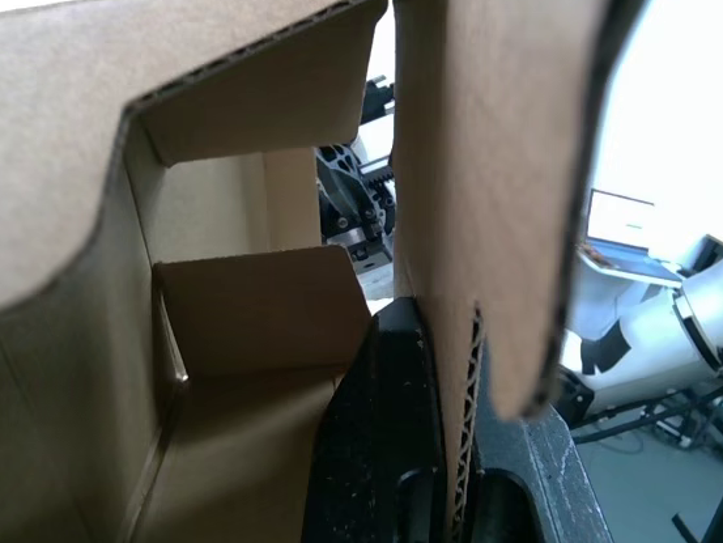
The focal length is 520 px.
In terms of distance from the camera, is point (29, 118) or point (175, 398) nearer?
point (29, 118)

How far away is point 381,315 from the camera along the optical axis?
8.1cm

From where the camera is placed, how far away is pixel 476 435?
2.40 inches

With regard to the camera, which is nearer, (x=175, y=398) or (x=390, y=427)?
(x=390, y=427)

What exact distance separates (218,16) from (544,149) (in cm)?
3.5

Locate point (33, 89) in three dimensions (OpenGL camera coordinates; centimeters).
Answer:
(-3.8, 2.1, -5.9)

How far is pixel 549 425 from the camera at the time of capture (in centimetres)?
6.3

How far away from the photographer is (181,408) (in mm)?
142

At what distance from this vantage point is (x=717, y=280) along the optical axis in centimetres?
33.0

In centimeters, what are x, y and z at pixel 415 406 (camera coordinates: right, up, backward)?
(0.7, -1.7, -6.5)

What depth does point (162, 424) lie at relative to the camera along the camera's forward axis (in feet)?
0.44

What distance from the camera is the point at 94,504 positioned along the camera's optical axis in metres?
0.10

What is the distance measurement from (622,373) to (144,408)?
0.35 meters

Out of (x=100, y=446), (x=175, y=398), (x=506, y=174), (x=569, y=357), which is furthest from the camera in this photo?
(x=569, y=357)

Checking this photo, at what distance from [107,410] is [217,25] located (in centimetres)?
7.9

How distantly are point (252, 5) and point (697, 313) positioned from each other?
372 mm

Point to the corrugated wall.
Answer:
[456,352]

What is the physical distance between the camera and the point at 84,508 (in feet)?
0.30
